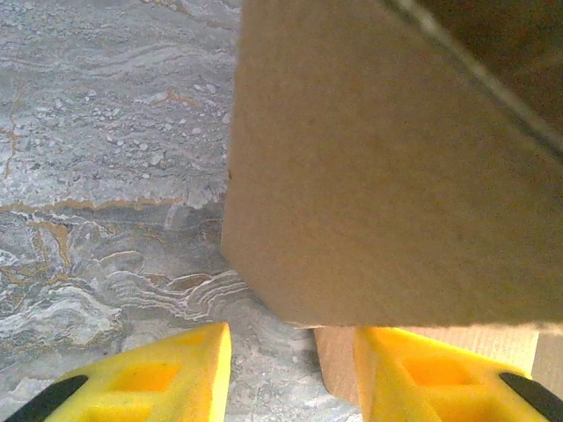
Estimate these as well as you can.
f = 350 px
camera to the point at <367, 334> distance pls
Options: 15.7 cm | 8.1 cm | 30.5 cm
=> 8.1 cm
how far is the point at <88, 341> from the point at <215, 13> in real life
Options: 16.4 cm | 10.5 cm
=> 16.4 cm
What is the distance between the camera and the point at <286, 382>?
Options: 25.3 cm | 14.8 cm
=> 14.8 cm
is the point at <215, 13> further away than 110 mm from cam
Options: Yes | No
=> Yes
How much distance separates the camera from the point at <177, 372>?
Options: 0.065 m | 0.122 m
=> 0.065 m
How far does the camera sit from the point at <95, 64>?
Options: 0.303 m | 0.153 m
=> 0.153 m
